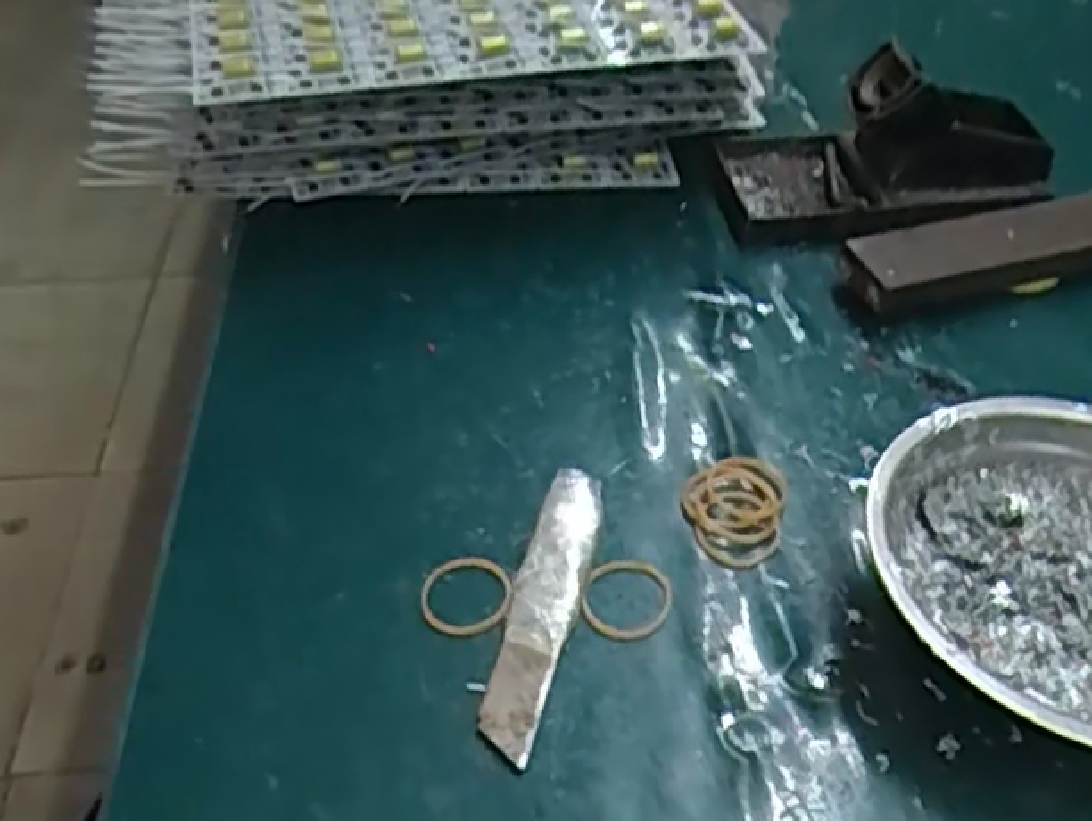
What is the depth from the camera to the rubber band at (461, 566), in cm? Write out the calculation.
Edge pixels: (419, 595), (512, 595)
Actual size across the view ≈ 3.0 cm
Size in pixels = 512 - 419 = 93 px
Focal length ≈ 1060 px
Depth = focal length × actual size / size in pixels = 1060 × 3.0 / 93 = 34.2 cm
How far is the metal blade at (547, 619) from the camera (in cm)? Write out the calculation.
Edge pixels: (581, 471), (503, 755)
Actual size across the view ≈ 9.4 cm
Size in pixels = √((581 - 503)² + (755 - 471)²) = 295 px
Depth = focal length × actual size / size in pixels = 1060 × 9.4 / 295 = 33.8 cm
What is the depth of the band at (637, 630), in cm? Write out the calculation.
Edge pixels: (579, 601), (672, 601)
Actual size across the view ≈ 3.0 cm
Size in pixels = 672 - 579 = 93 px
Depth = focal length × actual size / size in pixels = 1060 × 3.0 / 93 = 34.2 cm
